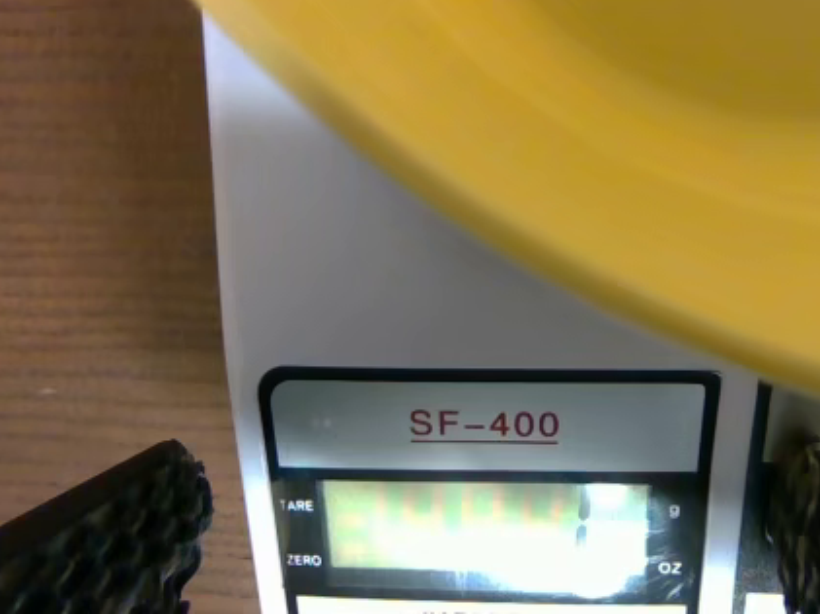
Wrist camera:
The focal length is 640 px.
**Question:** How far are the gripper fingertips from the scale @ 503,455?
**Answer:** 0.005 m

